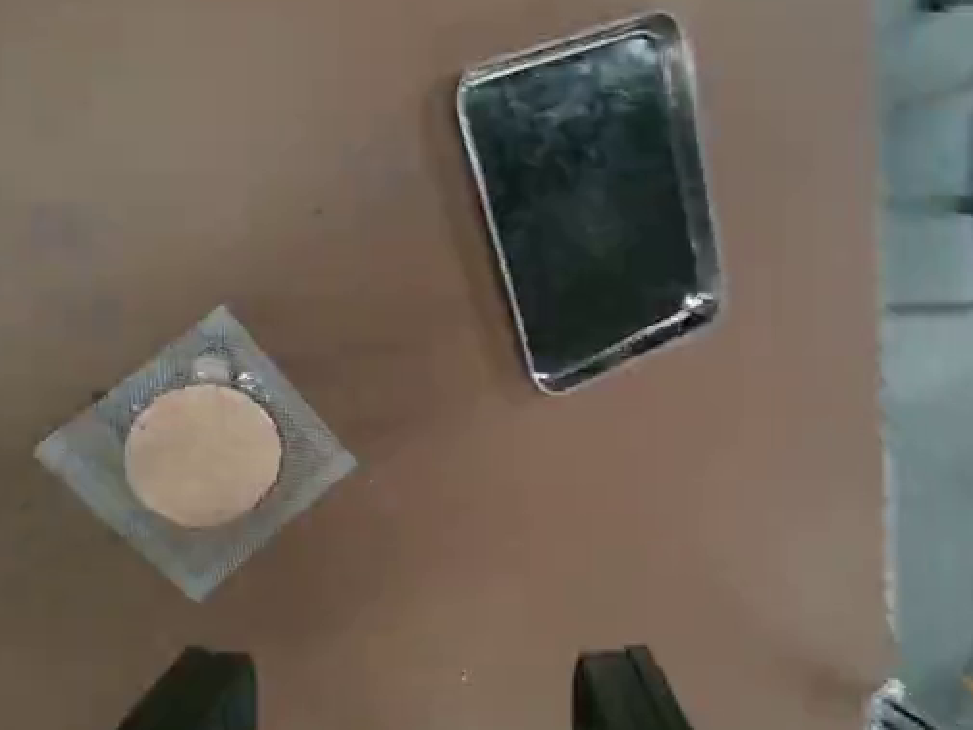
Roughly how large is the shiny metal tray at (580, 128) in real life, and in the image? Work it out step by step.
Actual size ≈ 26.0 cm
Opposite edges: (560, 41), (647, 349)
Size in the image = √((647 − 560)² + (349 − 41)²) = 320 px
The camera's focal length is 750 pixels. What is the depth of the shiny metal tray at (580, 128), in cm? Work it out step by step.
Depth = focal length × actual size / size in the image = 750 × 26.0 / 320 = 60.9 cm
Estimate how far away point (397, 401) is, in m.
0.588
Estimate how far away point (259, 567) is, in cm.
58.0
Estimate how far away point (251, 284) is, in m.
0.521
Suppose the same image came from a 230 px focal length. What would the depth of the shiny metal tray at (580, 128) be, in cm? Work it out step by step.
Depth = focal length × actual size / size in the image = 230 × 26.0 / 320 = 18.7 cm
